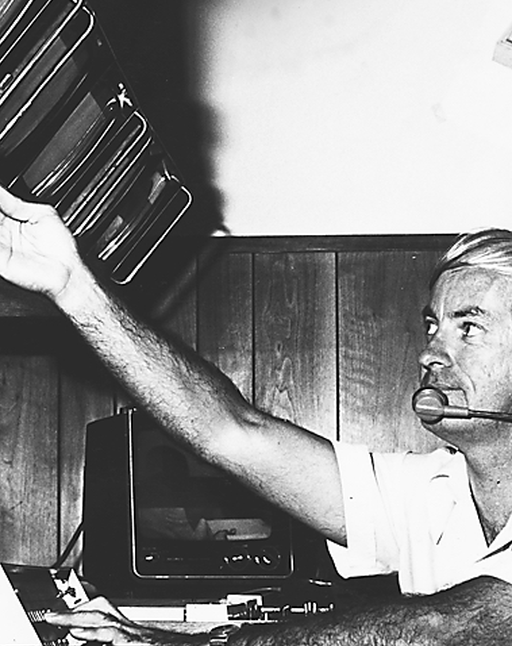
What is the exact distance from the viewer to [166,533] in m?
2.29

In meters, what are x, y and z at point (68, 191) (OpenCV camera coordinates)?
(-0.30, -0.21, 1.99)

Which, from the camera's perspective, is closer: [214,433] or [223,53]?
[214,433]

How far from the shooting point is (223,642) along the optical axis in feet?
4.96

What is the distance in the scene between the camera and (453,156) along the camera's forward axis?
2614 millimetres

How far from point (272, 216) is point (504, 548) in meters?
1.08

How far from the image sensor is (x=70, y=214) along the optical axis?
207cm

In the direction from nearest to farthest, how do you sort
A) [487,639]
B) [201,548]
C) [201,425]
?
[487,639], [201,425], [201,548]

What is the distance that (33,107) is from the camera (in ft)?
5.29

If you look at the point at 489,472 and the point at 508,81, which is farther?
the point at 508,81

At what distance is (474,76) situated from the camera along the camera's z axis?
101 inches

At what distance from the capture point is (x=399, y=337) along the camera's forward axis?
2.62 meters

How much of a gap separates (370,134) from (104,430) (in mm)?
826

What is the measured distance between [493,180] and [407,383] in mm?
459

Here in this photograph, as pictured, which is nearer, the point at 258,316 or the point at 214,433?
the point at 214,433

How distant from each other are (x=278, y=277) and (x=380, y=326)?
236mm

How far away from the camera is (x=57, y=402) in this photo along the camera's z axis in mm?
2625

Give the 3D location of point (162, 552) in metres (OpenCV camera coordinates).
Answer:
(-0.17, 0.41, 2.26)

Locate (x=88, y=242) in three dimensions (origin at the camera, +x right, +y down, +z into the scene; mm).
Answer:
(-296, -142, 2223)

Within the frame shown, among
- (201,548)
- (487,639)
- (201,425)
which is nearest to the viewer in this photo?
(487,639)

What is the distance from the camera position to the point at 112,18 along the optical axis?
8.38 ft

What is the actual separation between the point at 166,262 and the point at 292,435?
80 centimetres

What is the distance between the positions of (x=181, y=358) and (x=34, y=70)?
0.48 metres
